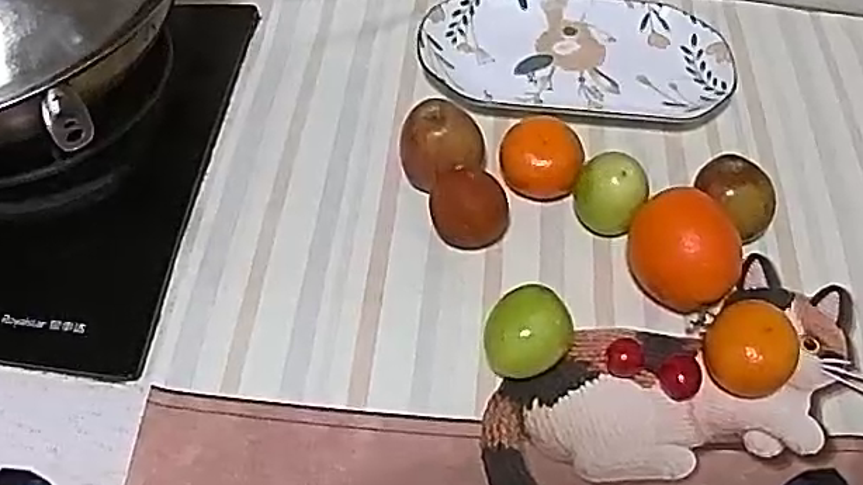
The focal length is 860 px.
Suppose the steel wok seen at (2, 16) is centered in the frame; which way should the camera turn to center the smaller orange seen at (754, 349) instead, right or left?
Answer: Right
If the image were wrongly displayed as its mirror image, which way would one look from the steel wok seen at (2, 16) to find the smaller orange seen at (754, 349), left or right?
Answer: Left
